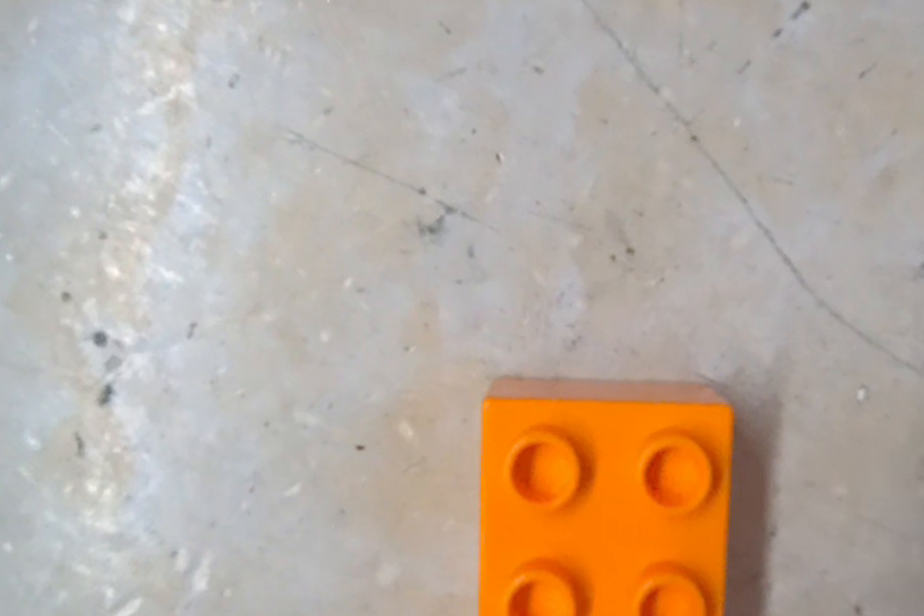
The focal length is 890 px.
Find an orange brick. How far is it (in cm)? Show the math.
Position in the image: (600, 454)
Edges: (482, 562), (725, 569)
Size in pixels = sqrt((725 - 482)**2 + (569 - 562)**2) = 243 px
Actual size ~ 3.1 cm
Depth = focal length * actual size / size in pixels = 890 * 3.1 / 243 = 11.4 cm
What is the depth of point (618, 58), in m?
0.126
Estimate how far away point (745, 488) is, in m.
0.133
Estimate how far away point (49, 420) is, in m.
0.131
